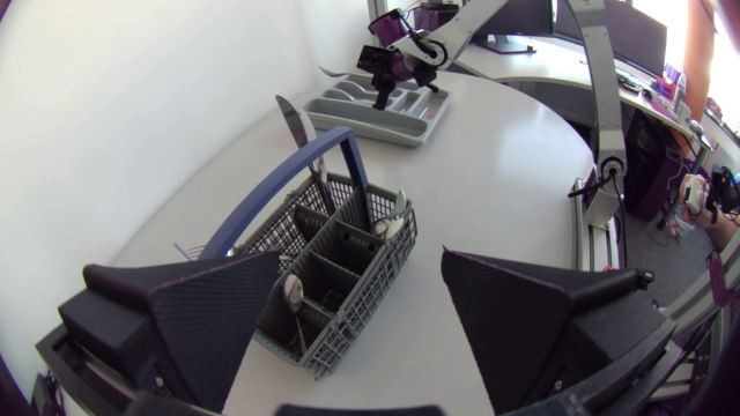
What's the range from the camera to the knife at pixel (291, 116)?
30.9 centimeters
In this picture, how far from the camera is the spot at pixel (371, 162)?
55.6 centimeters
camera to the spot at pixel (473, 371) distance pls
24.1 centimeters
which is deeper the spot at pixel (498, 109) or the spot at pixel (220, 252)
The spot at pixel (498, 109)
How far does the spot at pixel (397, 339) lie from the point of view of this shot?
29.3 centimeters
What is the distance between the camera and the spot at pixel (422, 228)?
41.5 centimeters
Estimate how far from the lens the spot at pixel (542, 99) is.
176.0 centimeters
